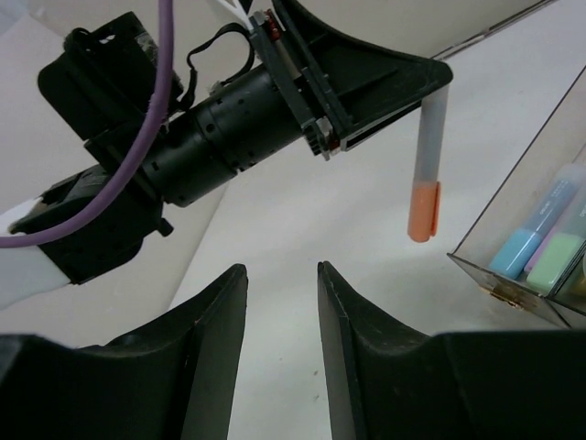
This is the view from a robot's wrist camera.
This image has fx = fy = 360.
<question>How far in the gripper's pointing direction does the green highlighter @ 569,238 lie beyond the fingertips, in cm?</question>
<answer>7.2 centimetres</answer>
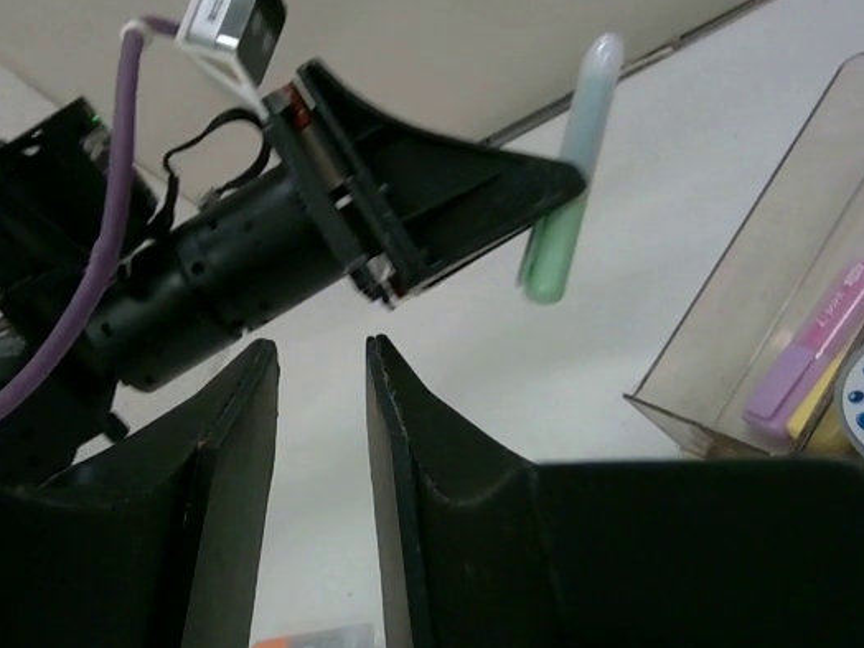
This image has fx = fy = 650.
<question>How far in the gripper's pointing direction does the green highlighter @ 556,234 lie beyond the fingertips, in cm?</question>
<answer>9.5 centimetres</answer>
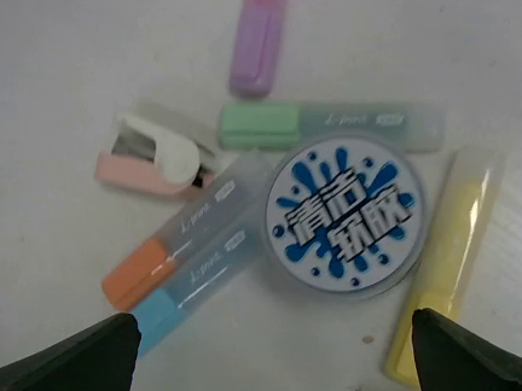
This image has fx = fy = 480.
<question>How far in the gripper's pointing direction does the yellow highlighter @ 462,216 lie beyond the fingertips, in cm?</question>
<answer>7.6 centimetres</answer>
